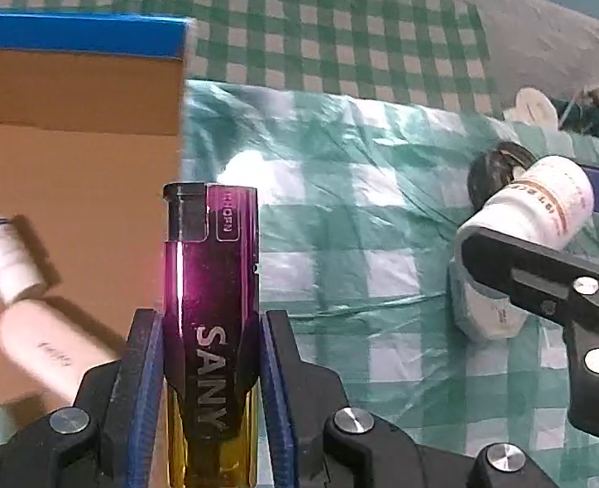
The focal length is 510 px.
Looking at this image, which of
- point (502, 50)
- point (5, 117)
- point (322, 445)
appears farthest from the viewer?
point (502, 50)

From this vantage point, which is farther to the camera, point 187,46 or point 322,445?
point 187,46

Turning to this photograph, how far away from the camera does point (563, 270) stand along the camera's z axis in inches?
5.11

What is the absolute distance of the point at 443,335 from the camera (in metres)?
0.314

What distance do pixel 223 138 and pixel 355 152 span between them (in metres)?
0.088

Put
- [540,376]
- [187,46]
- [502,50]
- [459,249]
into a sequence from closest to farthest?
[459,249], [187,46], [540,376], [502,50]

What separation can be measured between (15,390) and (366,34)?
0.753m

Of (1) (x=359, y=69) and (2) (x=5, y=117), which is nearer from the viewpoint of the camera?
(2) (x=5, y=117)

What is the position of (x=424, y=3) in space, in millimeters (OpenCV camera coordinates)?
(243, -423, 831)

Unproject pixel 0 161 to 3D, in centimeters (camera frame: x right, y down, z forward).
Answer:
(-18.2, -4.9, 26.9)

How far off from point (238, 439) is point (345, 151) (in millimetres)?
242

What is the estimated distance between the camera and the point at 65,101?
254 millimetres

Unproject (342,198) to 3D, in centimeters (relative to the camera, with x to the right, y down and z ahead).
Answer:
(2.7, -2.8, 32.2)

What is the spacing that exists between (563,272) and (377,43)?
0.749 metres

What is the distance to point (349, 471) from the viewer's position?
2.98 inches

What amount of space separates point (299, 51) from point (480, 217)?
0.665 m

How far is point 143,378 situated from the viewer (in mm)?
91

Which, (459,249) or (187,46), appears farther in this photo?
(187,46)

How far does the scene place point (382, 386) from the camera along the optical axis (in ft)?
0.968

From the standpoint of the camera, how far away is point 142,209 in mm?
285

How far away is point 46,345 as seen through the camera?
8.88 inches

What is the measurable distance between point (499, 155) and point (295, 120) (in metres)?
0.146

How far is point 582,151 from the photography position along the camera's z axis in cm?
39.4
